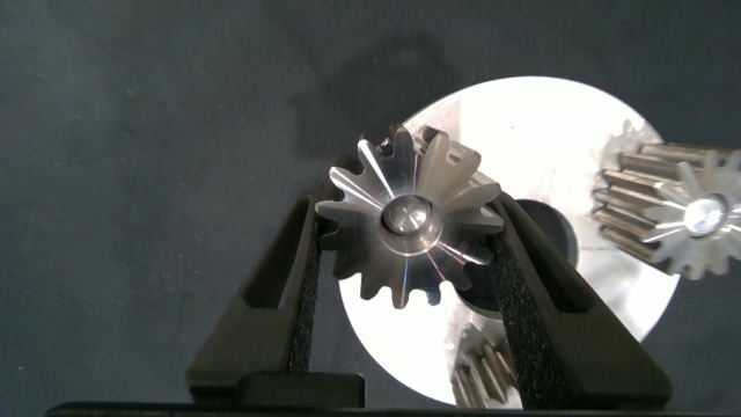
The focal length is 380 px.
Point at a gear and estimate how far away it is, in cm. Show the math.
Pixel: (415, 220)
Opposite edges: (400, 129), (417, 289)
Size in pixels = sqrt((417 - 400)**2 + (289 - 129)**2) = 161 px
True size ~ 4.4 cm
Depth = focal length * true size / size in pixels = 380 * 4.4 / 161 = 10.4 cm
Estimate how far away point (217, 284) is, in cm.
15.3
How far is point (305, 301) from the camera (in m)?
0.085
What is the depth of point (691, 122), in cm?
14.5
